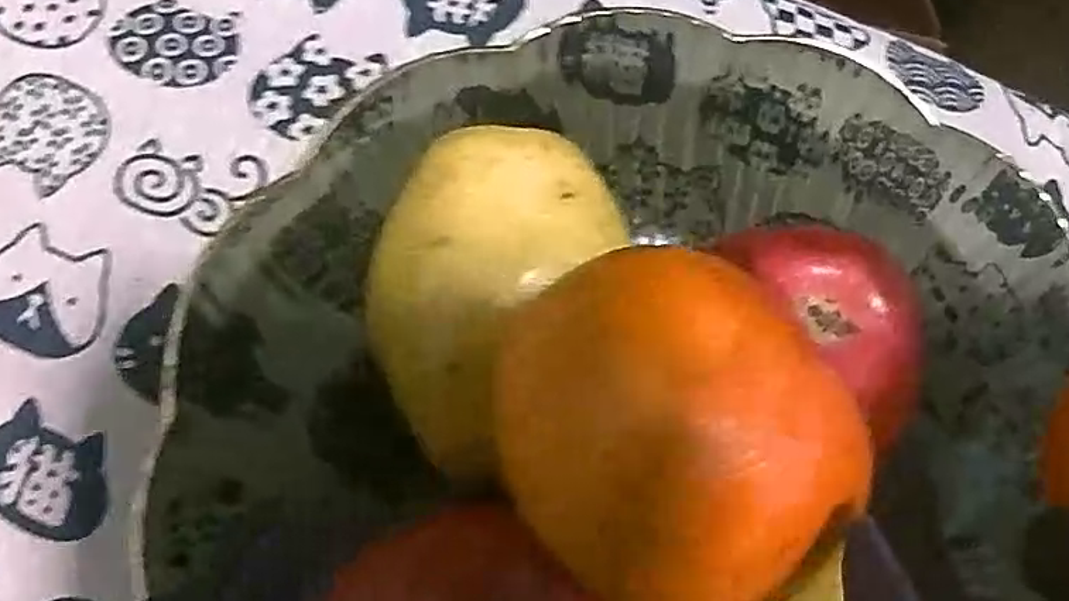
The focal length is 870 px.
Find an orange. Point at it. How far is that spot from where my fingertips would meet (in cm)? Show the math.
Where the fingertips would meet: pixel (565, 508), depth ≈ 13.1 cm
Orange: pixel (679, 447), depth ≈ 11.5 cm
Forward = object depth − fingertip depth = 11.5 − 13.1 = -1.6 cm
Right of the fingertips ≈ 1.6 cm
Down from the fingertips ≈ -1.2 cm
Distance = √(forward² + right² + down²) = √((-1.6)² + 1.6² + (-1.2)²) = 2.6 cm
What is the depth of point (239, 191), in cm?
23.5
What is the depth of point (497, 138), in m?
0.184
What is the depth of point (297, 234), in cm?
19.5
